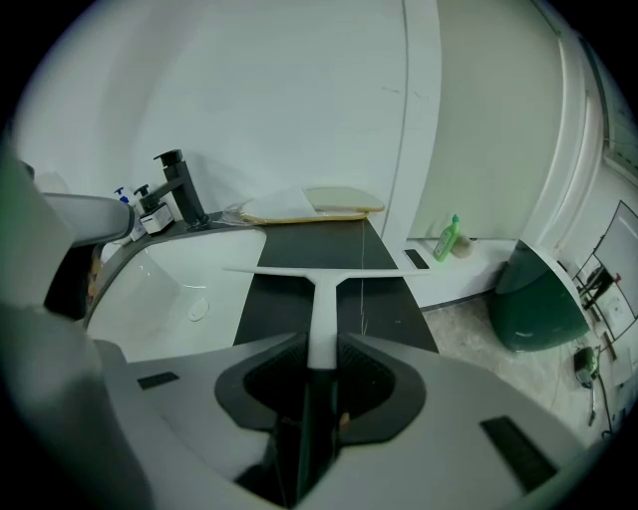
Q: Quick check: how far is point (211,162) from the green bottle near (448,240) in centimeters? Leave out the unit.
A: 97.8
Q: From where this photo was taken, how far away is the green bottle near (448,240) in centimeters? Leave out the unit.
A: 62.9
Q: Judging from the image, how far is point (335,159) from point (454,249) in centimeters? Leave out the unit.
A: 85.2
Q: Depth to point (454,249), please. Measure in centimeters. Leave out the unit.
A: 70.2
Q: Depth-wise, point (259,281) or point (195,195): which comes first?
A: point (259,281)
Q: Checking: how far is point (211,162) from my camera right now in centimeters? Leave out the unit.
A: 27.3
